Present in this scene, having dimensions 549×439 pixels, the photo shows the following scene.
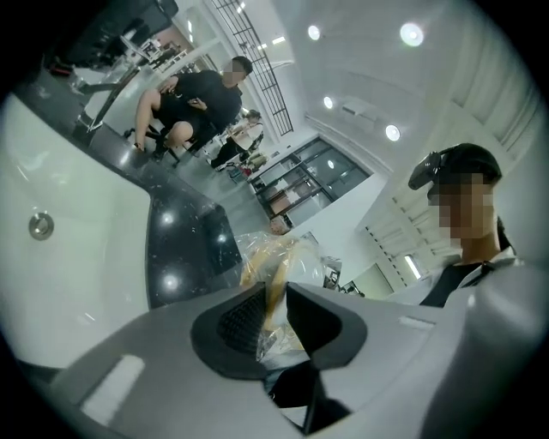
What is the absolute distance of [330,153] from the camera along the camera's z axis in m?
5.530

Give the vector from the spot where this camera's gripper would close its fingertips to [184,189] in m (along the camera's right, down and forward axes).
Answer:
(-0.275, -0.137, 0.224)

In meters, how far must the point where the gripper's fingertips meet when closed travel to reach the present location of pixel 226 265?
0.269

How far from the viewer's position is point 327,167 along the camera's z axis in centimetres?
534.6

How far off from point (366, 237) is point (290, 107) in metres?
6.721

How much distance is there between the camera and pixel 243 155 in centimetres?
265.2

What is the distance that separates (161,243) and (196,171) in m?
2.049

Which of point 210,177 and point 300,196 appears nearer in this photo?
point 210,177

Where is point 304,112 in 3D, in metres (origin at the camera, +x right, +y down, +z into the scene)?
(1.663, -5.777, 5.827)

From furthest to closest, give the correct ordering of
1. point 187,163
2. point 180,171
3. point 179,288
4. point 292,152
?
1. point 292,152
2. point 187,163
3. point 180,171
4. point 179,288

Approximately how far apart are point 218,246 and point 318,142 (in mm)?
7300

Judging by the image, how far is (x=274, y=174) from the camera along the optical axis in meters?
6.109

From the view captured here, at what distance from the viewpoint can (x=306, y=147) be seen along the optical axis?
6.079 metres

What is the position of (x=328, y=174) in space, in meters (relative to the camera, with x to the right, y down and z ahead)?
(2.356, -1.899, 5.204)

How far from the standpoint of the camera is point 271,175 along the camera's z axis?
20.187 feet

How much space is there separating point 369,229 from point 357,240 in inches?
20.47

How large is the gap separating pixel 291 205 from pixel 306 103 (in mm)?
5618

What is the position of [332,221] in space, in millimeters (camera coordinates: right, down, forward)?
(1915, 112, 4070)

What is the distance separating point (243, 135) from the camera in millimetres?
2235

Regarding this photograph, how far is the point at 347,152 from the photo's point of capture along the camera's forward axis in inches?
189.55

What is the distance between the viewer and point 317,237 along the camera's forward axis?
404.4 centimetres

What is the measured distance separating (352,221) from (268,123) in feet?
19.024

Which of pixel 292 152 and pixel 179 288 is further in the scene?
pixel 292 152

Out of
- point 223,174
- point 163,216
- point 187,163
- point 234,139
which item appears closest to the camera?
point 163,216

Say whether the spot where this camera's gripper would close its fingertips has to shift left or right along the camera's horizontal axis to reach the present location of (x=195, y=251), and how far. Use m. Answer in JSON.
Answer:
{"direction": "left", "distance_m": 0.183}

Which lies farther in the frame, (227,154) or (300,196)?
(300,196)

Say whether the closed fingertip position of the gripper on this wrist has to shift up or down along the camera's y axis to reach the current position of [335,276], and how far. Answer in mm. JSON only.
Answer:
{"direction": "down", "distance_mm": 131}
